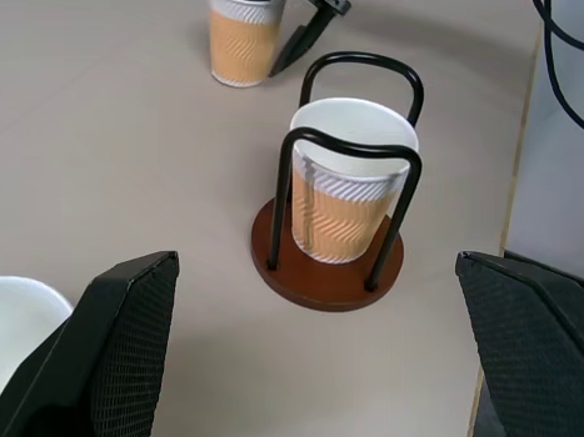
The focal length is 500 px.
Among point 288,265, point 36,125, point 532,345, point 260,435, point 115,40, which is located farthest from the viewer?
point 115,40

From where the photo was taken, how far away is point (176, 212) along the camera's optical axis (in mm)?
330

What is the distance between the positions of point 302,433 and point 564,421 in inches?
7.61

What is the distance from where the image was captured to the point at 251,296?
29.4cm

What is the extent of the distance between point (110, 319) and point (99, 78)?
41.2 cm

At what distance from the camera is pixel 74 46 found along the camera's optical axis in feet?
1.506

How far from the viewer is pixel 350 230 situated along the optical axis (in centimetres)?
28.0

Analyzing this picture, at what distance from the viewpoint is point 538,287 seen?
0.258 feet

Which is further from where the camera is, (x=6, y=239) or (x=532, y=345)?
(x=6, y=239)

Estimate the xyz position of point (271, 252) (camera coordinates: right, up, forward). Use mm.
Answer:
(-12, -20, 291)

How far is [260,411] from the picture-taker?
0.247 m

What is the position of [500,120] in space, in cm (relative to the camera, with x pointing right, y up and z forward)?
(18.1, 8.5, 43.9)

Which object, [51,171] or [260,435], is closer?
[260,435]

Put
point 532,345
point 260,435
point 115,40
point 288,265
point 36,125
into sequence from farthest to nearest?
point 115,40, point 36,125, point 288,265, point 260,435, point 532,345

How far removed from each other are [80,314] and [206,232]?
25.3 cm

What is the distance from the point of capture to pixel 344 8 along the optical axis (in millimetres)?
414

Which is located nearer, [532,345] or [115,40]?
[532,345]

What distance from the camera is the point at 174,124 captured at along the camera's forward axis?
0.394 metres

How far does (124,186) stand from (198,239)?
0.071m

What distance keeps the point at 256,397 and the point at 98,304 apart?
0.197m

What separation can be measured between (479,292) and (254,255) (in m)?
0.218

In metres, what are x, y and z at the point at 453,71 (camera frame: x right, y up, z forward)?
(0.154, 0.141, 0.484)

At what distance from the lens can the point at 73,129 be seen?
378 mm
